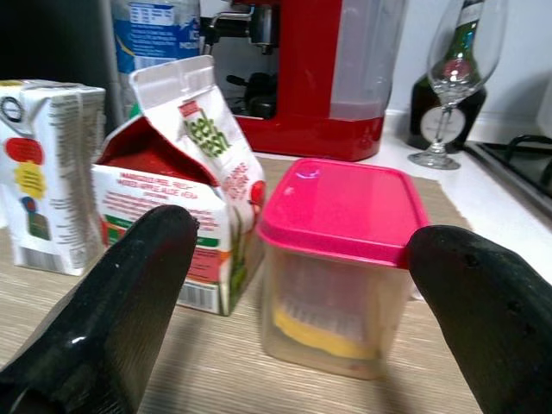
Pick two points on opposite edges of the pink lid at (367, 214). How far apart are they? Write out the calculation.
True size ≈ 5.9 cm
Endpoints: (271, 198), (427, 224)
Size in the image = sqrt((427 - 271)^2 + (224 - 198)^2) = 158 px
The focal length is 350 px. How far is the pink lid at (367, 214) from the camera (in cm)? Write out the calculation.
Distance from the camera = focal length * true size / size in the image = 350 * 5.9 / 158 = 13.1 cm
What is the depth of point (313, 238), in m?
0.115
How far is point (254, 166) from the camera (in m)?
0.190
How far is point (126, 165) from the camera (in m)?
0.148
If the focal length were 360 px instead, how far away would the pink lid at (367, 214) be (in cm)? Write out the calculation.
Distance from the camera = focal length * true size / size in the image = 360 * 5.9 / 158 = 13.4 cm
